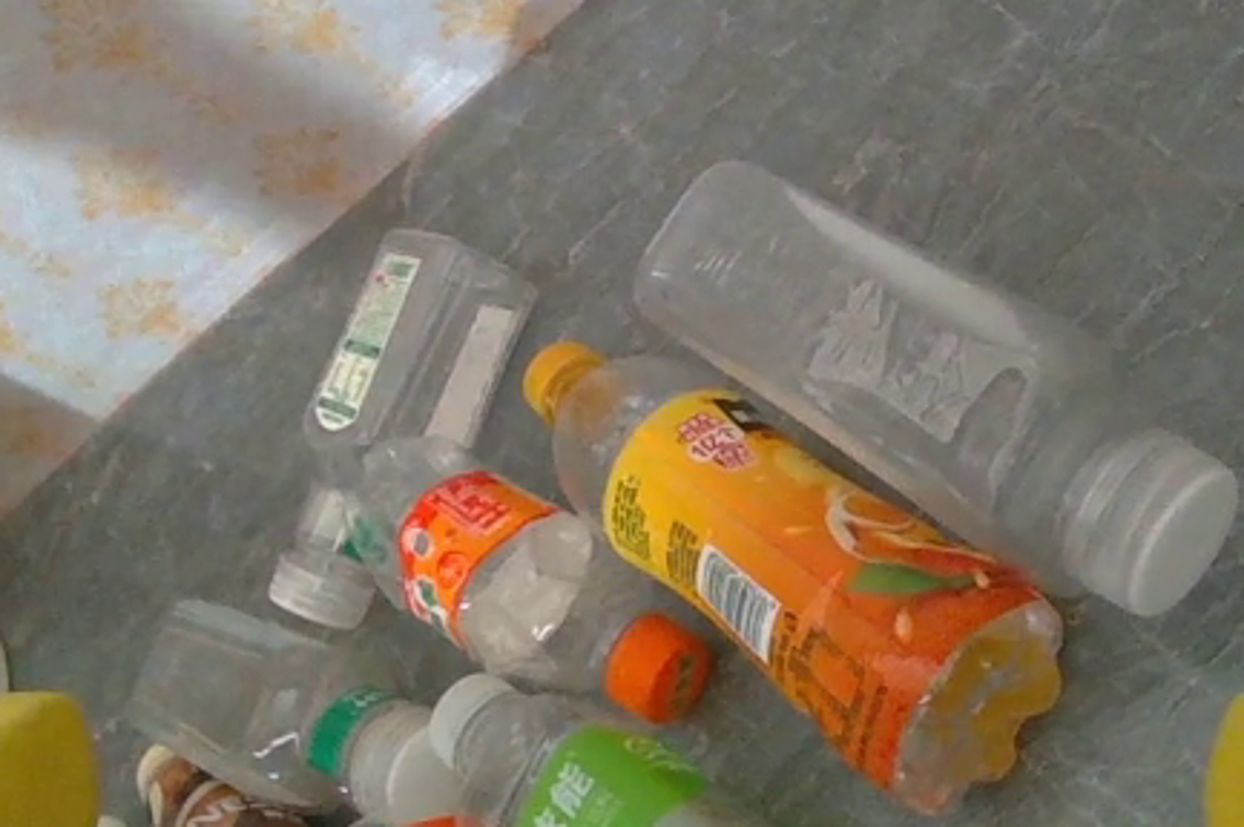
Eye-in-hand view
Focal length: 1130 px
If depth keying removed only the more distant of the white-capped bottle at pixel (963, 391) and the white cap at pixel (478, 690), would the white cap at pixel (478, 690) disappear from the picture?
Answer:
yes
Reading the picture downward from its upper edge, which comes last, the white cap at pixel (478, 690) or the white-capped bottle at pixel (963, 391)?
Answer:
the white cap
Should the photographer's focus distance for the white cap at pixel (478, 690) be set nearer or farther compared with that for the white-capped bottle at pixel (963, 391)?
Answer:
farther
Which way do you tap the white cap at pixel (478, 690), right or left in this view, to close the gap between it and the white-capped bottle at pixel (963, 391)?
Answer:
right
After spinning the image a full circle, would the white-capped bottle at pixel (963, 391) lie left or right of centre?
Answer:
right
